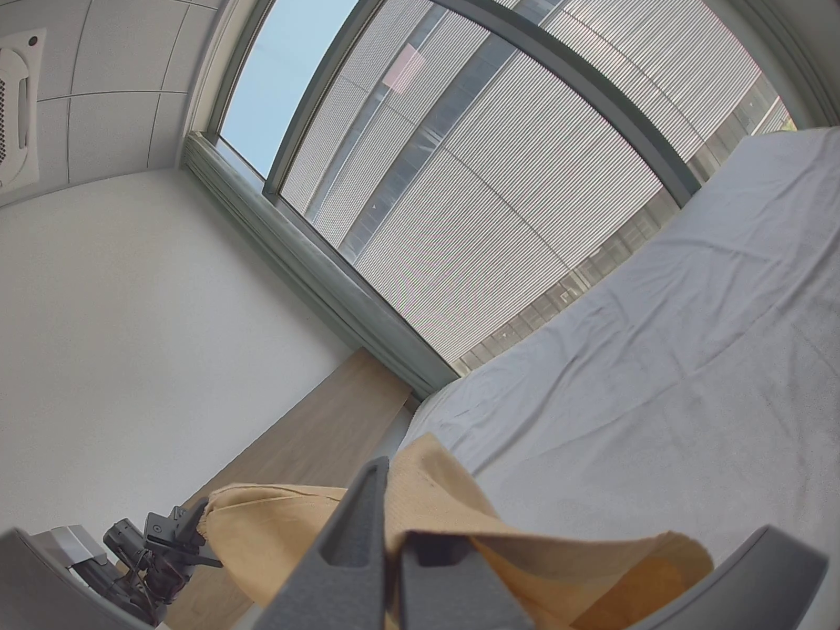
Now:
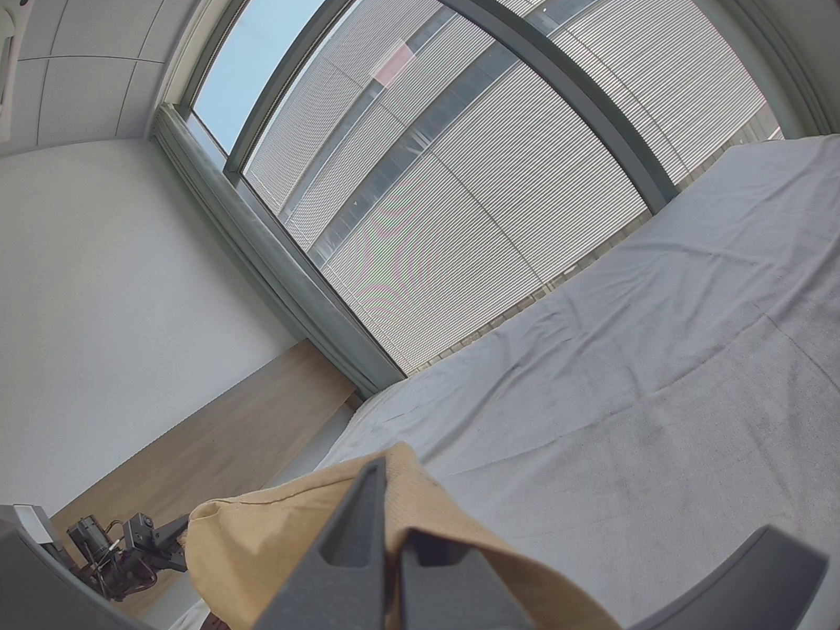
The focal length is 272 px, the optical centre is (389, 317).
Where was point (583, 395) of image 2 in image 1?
[637, 379]
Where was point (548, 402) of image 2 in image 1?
[609, 387]
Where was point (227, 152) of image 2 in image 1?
[263, 174]
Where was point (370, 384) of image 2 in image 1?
[425, 385]
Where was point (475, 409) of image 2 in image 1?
[544, 399]
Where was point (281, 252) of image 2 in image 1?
[332, 268]
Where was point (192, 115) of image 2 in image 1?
[220, 141]
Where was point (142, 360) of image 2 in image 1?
[213, 381]
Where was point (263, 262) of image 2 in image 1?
[315, 279]
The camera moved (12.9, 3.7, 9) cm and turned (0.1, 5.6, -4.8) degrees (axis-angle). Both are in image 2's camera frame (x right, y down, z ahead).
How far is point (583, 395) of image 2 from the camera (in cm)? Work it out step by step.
In image 1: (637, 379)
Lens distortion: too large to triangulate
Estimated depth ≈ 37.7 cm
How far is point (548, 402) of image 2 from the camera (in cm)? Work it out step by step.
In image 1: (609, 387)
Lens distortion: too large to triangulate
Estimated depth ≈ 43.3 cm
